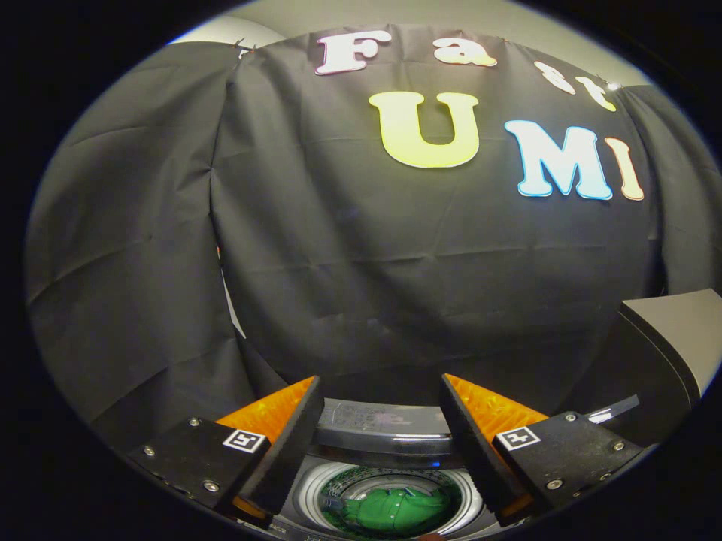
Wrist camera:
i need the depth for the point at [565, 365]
24.4 inches.
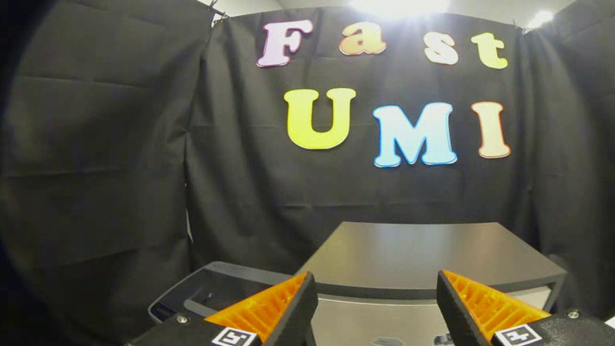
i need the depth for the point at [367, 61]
43.5 inches.
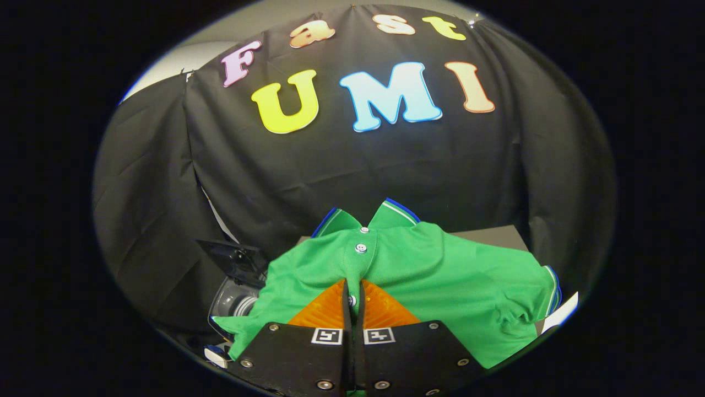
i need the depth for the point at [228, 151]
27.1 inches.
